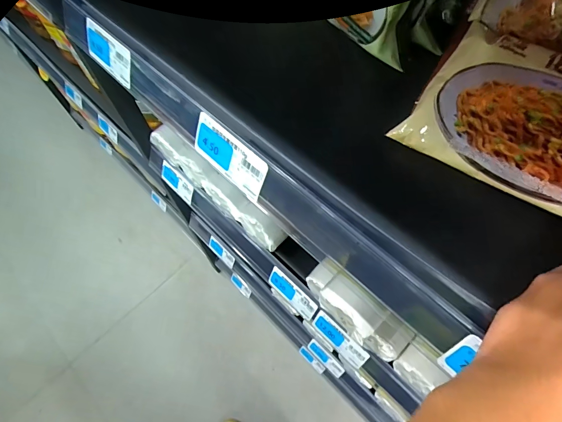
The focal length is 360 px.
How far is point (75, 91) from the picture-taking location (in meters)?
0.870

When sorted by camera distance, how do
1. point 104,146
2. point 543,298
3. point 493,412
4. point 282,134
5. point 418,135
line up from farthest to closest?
point 104,146 > point 282,134 > point 418,135 > point 543,298 > point 493,412

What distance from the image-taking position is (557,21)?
0.246 m

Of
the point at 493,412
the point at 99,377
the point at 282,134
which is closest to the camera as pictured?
the point at 493,412

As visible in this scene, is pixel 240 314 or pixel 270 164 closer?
pixel 270 164

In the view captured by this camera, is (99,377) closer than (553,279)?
No

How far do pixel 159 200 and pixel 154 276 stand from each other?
26.8 cm

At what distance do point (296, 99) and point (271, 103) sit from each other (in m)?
0.022

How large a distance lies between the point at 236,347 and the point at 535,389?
3.386 feet

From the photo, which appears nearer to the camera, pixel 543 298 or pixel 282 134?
pixel 543 298

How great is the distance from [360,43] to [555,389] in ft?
0.874

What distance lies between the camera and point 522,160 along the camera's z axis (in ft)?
0.715

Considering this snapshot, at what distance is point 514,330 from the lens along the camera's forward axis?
0.571 feet

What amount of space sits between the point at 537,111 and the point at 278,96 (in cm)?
19.0

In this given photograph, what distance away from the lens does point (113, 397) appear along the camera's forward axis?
3.519ft

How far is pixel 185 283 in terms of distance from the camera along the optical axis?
1.154 metres

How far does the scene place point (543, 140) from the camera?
0.218 m

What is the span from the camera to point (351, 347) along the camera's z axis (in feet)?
1.454

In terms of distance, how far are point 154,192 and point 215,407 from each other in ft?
2.209

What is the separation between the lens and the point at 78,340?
118.8 cm

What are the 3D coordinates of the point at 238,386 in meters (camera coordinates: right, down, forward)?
(-0.124, 0.514, 1.048)

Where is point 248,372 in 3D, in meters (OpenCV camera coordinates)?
(-0.095, 0.477, 1.052)

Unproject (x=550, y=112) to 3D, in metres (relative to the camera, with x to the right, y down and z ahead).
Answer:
(0.169, -0.062, 0.223)
